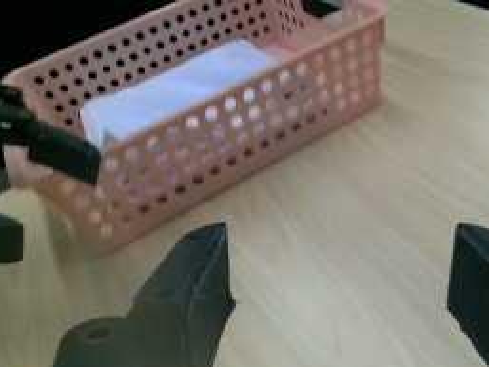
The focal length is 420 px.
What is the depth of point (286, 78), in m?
0.310
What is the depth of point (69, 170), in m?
0.224
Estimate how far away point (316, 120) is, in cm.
34.7
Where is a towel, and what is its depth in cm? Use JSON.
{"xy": [118, 113], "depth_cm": 37.9}
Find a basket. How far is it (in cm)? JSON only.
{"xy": [191, 154], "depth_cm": 30.1}
